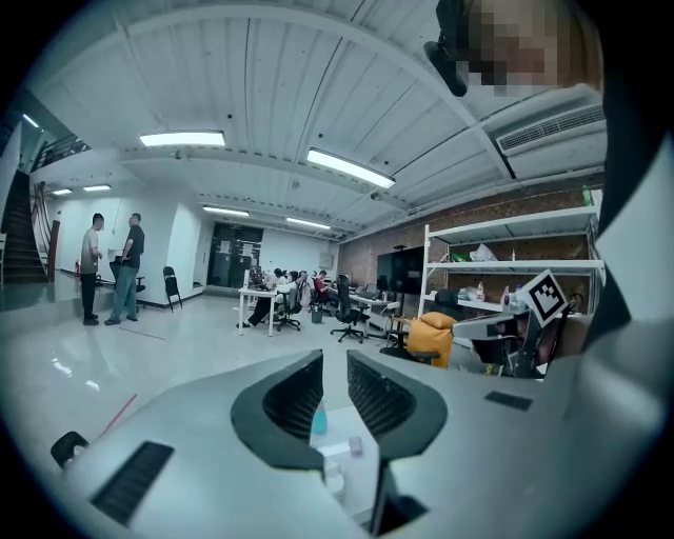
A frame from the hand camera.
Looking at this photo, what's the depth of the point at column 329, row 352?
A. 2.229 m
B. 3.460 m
A. 2.229 m
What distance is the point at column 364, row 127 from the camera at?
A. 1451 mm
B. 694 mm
A. 1451 mm
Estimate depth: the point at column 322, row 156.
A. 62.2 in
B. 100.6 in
A. 62.2 in
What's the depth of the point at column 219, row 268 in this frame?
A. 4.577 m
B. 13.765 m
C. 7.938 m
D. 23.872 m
A. 4.577 m
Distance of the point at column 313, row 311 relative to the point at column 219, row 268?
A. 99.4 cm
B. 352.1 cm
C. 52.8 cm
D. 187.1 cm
B. 352.1 cm
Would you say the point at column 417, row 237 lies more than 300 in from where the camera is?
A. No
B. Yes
A. No
